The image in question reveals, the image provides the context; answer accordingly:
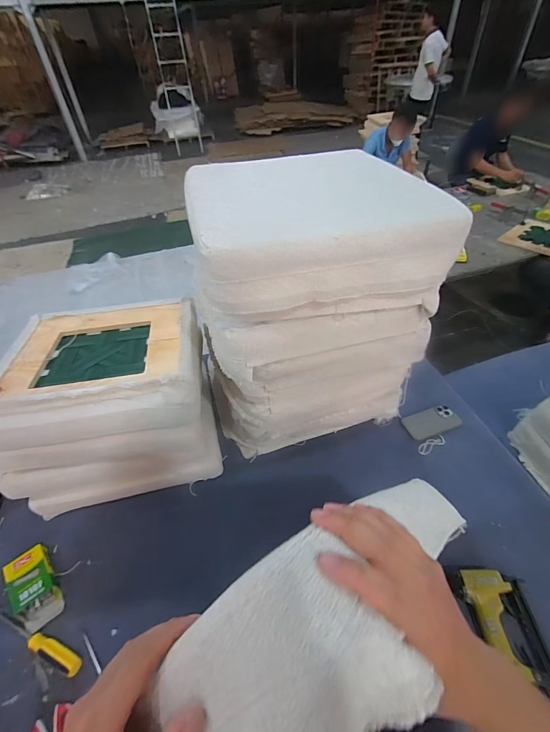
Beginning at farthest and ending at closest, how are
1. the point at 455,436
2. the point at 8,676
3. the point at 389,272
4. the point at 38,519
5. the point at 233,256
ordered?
the point at 455,436 > the point at 38,519 > the point at 8,676 > the point at 389,272 > the point at 233,256

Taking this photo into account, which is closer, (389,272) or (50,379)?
(389,272)

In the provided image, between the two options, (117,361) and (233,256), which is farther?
(117,361)

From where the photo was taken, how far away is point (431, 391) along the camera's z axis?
3.620 ft

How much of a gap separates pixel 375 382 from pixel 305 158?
0.574 metres

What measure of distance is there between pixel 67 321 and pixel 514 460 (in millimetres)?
1283

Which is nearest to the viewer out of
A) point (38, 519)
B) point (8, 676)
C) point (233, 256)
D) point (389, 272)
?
point (233, 256)

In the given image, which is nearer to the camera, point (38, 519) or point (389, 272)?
point (389, 272)

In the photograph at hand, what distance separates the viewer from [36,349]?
0.826 meters

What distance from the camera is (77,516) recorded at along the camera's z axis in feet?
2.832

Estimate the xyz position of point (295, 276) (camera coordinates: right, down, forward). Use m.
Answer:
(0.033, -0.142, 0.540)

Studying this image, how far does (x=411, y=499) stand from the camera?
414mm

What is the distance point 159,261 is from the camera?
2.260 meters

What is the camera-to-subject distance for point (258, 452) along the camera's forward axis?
3.127 feet

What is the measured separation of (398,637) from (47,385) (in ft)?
2.654

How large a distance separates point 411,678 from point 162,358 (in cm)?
68.9

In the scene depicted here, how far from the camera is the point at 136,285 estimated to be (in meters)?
2.042

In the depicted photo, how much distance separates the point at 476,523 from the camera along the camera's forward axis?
837 mm

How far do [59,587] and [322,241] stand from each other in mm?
899

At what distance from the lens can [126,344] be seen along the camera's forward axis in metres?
0.846

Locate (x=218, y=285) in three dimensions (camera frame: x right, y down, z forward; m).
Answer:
(-0.088, -0.124, 0.525)

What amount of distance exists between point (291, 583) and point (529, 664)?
72.6 cm

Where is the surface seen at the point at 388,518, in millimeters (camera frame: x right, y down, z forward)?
(104, 140, 312)
